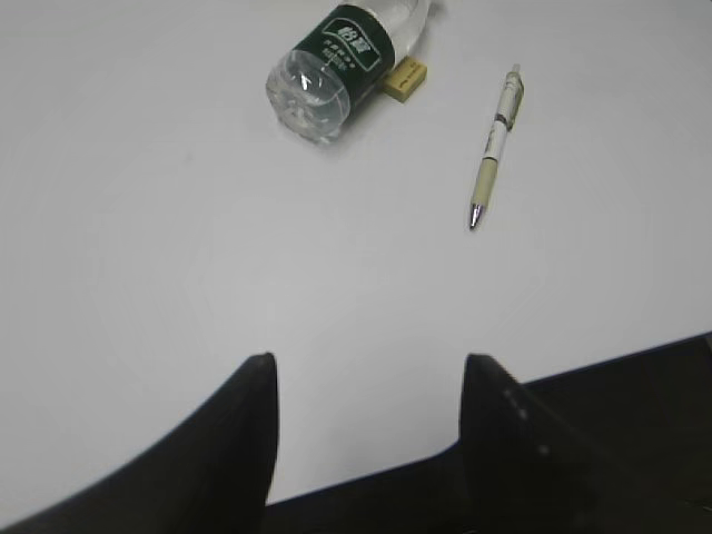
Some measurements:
Looking through the camera, pixel x=142, y=392 is about 0.320 metres away.
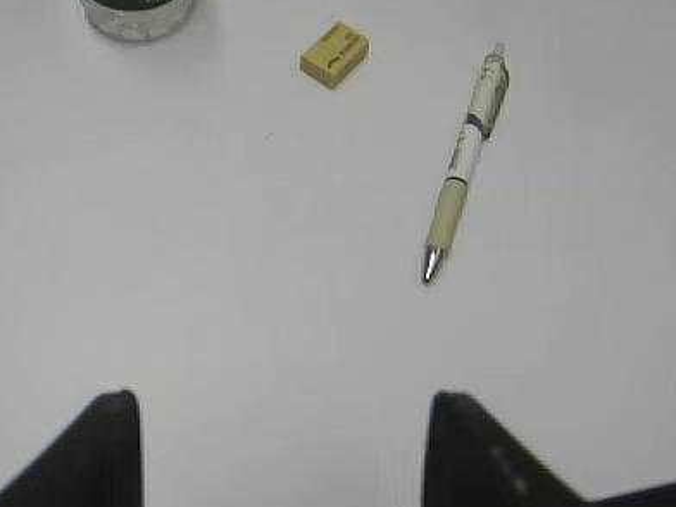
Looking through the camera, pixel x=526, y=242 is about 0.401 metres away.
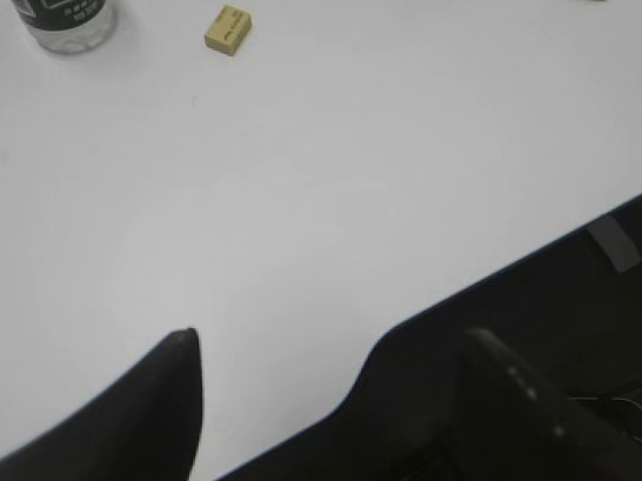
Looking through the camera, pixel x=610, y=361 is about 1.132 metres away.
